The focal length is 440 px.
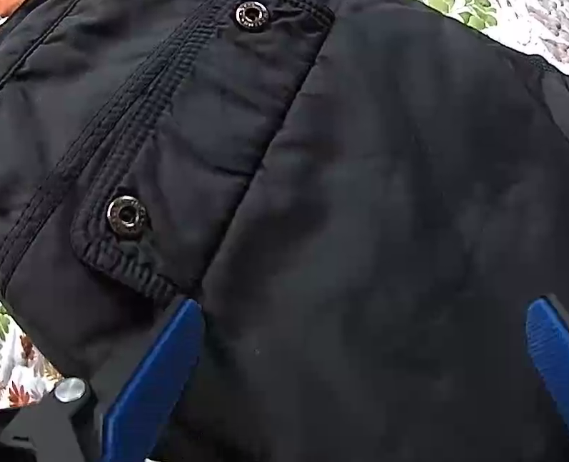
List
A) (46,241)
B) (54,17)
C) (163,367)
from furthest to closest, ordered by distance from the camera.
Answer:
(54,17), (46,241), (163,367)

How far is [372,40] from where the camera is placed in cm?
16.4

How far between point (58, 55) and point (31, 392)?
0.421 ft

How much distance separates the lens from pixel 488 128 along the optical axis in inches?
6.51

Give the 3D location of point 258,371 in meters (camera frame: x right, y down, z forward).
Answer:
(-0.009, 0.044, 0.131)

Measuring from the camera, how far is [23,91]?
0.436 feet

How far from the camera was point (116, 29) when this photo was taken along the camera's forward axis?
150 millimetres

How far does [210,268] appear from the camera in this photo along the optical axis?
5.30 inches

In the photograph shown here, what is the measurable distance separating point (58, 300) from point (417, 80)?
0.15 metres

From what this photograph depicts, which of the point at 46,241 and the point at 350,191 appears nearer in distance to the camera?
the point at 46,241

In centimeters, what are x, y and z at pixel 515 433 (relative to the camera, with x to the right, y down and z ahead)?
(8.4, 8.1, 13.9)

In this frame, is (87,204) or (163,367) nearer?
(163,367)

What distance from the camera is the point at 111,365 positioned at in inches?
3.34

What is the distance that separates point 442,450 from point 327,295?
0.231 ft

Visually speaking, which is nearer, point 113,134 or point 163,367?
point 163,367

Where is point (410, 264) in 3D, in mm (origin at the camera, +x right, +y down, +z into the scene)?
(43, 12, 147)

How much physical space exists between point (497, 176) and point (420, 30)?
7.3 centimetres

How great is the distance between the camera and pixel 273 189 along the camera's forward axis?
0.14 meters

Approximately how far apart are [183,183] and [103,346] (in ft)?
0.19

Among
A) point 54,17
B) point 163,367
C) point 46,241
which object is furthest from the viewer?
point 54,17

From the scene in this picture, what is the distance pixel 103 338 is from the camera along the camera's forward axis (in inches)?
4.83

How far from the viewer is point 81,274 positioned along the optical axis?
0.403ft

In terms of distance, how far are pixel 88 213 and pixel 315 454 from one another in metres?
0.10
